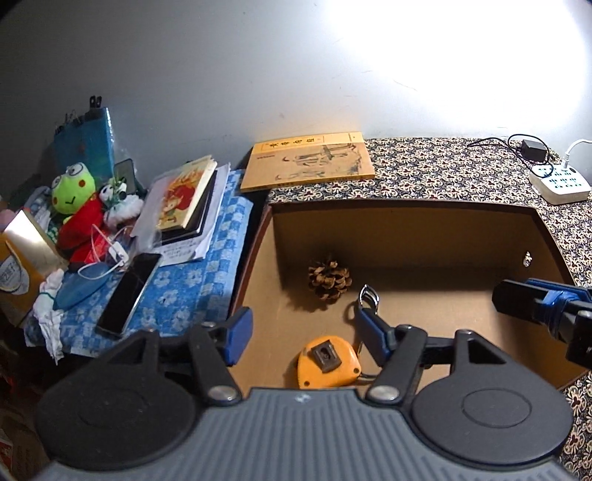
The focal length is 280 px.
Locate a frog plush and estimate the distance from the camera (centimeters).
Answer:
(74, 192), 46.4 centimeters

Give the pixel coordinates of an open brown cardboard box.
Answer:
(426, 229)

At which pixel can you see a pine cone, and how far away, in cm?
[329, 279], 30.3 cm

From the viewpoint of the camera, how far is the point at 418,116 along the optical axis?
54.7cm

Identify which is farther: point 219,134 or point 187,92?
point 219,134

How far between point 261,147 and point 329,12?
34.1cm

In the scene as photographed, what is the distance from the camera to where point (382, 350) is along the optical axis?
96 mm

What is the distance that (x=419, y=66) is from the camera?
1.507 ft

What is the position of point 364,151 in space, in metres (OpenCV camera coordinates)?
(0.122, -0.194, 0.532)

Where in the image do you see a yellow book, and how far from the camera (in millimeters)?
(309, 161), 531 millimeters

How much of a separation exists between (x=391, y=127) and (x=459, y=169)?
0.191 m

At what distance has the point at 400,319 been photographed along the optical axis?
29.4 centimetres

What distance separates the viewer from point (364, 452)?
0.135ft

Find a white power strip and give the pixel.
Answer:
(559, 183)

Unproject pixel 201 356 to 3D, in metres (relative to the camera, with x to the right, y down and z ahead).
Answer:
(-0.032, 0.034, 0.076)

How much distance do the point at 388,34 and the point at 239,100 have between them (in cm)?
35.3

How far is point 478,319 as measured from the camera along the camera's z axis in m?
0.273

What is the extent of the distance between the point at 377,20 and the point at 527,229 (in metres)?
0.468

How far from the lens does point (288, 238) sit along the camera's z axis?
12.65 inches

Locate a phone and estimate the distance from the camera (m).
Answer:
[130, 294], 0.381 m

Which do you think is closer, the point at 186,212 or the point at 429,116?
the point at 186,212

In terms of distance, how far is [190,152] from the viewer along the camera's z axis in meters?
0.622

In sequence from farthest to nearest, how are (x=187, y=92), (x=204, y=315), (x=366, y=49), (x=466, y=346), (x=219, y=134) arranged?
(x=219, y=134) → (x=187, y=92) → (x=366, y=49) → (x=204, y=315) → (x=466, y=346)
